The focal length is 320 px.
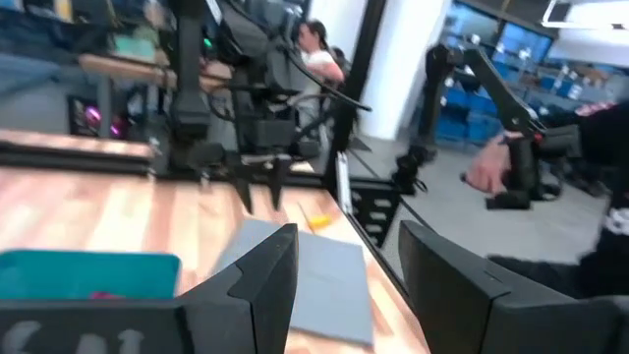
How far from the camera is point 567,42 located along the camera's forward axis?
15.386 feet

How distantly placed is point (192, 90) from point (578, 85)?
574.4 centimetres

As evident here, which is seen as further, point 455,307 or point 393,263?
point 393,263

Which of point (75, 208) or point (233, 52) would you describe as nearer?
point (233, 52)

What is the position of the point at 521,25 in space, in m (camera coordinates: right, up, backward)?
(3.200, 2.438, -4.949)

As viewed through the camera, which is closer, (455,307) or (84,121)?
(455,307)

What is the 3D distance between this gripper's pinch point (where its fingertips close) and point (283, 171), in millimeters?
381

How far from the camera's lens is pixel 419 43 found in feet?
14.773

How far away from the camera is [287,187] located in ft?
2.644

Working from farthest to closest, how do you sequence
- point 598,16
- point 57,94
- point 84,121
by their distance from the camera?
point 598,16 > point 57,94 > point 84,121

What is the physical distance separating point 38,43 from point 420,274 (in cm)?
471.0

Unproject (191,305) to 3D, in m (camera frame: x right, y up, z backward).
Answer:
(-0.015, -0.015, -0.037)

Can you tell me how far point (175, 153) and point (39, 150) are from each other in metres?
0.264

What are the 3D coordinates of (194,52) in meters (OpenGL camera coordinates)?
(-0.245, 0.253, -0.627)

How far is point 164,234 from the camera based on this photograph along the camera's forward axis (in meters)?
0.529

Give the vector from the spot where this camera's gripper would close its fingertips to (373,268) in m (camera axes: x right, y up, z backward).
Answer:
(0.092, -0.143, -0.471)

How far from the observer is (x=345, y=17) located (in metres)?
4.239

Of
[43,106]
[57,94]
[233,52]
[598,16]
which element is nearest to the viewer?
[233,52]

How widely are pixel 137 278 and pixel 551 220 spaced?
450.5 centimetres

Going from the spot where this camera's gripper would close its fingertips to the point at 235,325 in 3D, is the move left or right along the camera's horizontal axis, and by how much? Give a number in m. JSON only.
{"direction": "left", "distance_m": 0.023}

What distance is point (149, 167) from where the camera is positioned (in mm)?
683

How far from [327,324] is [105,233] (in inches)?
14.54

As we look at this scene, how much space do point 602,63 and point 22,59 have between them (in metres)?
7.167

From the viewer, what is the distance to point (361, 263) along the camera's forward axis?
582 millimetres

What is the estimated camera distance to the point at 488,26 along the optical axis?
4.975m

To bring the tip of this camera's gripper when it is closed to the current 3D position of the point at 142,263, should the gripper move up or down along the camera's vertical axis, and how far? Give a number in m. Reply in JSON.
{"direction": "down", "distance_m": 0.081}

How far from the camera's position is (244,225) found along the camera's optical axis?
60.1cm
